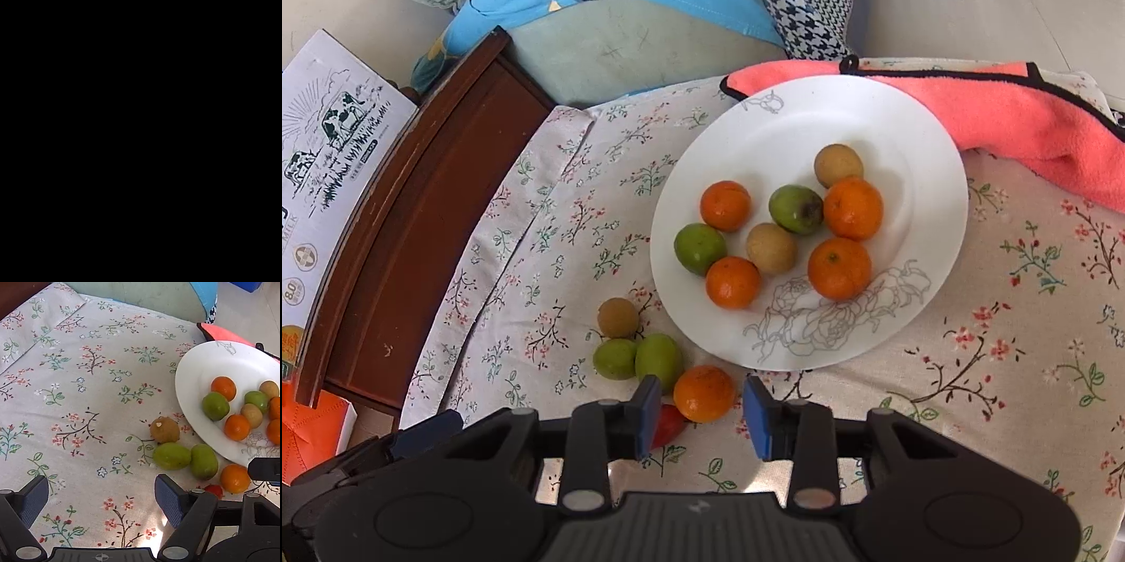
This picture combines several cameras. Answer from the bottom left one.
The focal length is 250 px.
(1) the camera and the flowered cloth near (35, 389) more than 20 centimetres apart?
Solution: Yes.
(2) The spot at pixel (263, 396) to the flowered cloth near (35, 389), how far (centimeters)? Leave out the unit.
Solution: 28.0
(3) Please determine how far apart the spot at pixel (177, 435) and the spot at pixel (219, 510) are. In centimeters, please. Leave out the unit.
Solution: 16.2
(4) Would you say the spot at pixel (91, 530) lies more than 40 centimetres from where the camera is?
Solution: No.
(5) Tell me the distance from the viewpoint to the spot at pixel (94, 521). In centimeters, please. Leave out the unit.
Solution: 20.6
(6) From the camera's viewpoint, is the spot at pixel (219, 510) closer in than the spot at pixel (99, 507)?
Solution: Yes.
